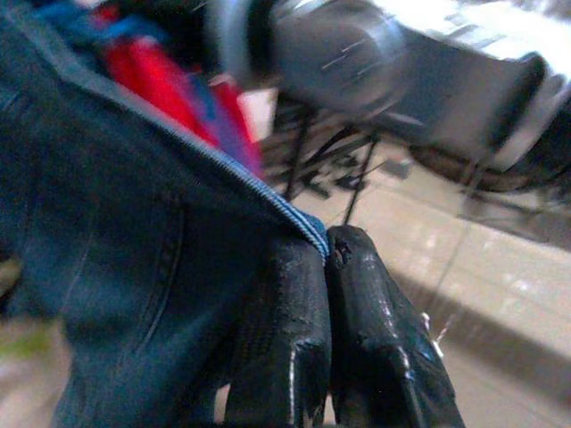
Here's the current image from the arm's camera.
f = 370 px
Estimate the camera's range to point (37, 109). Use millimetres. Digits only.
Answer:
177
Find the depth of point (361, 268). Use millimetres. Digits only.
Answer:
70
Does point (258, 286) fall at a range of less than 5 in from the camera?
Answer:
Yes
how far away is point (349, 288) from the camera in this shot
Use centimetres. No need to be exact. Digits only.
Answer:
7
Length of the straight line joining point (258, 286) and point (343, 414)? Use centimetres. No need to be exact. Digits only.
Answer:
3
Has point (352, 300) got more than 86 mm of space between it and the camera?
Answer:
No
